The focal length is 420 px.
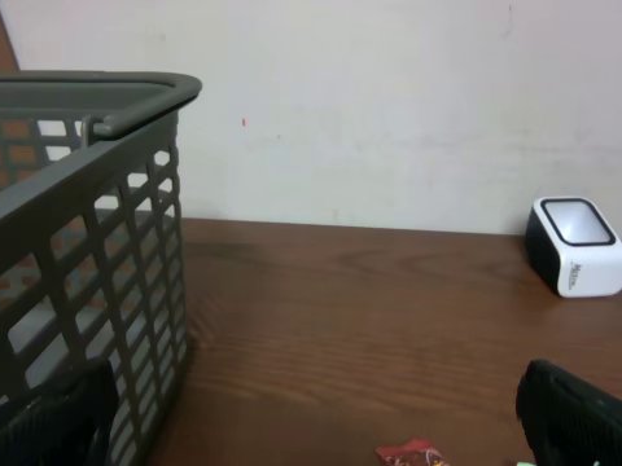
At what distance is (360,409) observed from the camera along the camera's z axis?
391 millimetres

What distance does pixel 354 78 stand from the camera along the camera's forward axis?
1.941 ft

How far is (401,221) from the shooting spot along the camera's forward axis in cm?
68.8

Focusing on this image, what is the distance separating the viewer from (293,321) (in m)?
0.502

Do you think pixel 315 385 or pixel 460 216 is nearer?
pixel 315 385

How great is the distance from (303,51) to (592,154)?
17.06 inches

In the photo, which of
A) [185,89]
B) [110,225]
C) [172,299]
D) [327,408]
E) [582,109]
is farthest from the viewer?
[582,109]

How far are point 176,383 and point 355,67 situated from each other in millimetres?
458

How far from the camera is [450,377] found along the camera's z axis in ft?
1.382

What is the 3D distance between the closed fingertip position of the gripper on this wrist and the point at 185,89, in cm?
22.9

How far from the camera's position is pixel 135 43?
0.620 meters

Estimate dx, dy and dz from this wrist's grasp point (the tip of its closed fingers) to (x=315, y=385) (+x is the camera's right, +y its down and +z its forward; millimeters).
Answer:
(5, 118, 323)

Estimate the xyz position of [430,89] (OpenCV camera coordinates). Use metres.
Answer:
(0.167, -0.199, 0.583)

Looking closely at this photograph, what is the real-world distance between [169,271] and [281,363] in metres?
0.175

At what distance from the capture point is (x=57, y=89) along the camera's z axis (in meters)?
0.315

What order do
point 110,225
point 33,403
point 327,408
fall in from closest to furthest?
point 33,403
point 110,225
point 327,408

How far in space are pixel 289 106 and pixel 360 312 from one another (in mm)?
320

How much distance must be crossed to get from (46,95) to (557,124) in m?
0.604

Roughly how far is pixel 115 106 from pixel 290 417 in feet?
0.990

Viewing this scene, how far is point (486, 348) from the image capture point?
0.453 m

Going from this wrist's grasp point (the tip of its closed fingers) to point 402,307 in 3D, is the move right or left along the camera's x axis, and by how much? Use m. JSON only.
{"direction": "right", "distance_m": 0.113}

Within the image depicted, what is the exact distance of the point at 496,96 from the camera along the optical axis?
572mm

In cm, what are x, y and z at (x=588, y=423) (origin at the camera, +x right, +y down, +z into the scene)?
(4.8, 3.3, 7.2)

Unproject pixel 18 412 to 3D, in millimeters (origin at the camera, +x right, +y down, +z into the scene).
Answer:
(-48, 30, 69)

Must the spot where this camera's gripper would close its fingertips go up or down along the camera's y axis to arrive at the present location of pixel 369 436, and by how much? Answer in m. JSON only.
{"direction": "down", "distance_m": 0.145}

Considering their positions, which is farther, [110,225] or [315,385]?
[315,385]
